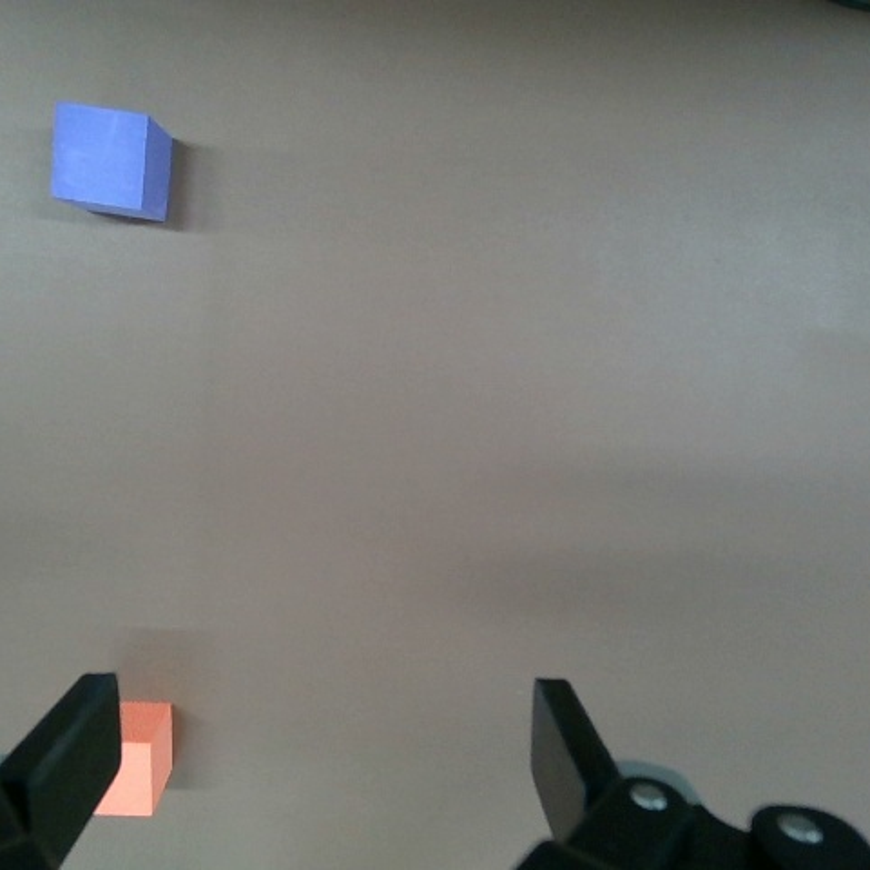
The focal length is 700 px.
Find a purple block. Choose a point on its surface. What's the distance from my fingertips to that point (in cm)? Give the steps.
Where the fingertips would meet: pixel (333, 693), depth ≈ 16.4 cm
Purple block: pixel (111, 160), depth ≈ 45.4 cm
Ahead = object depth − fingertip depth = 45.4 − 16.4 = 29.0 cm
Right of the fingertips ≈ -16.4 cm
Down from the fingertips ≈ -24.1 cm
Distance = √(ahead² + right² + down²) = √(29.0² + (-16.4)² + (-24.1)²) = 41.1 cm
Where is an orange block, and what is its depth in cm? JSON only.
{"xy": [140, 758], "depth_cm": 53.3}
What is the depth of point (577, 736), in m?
0.12
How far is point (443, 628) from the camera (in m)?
0.58
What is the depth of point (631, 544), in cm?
57.6
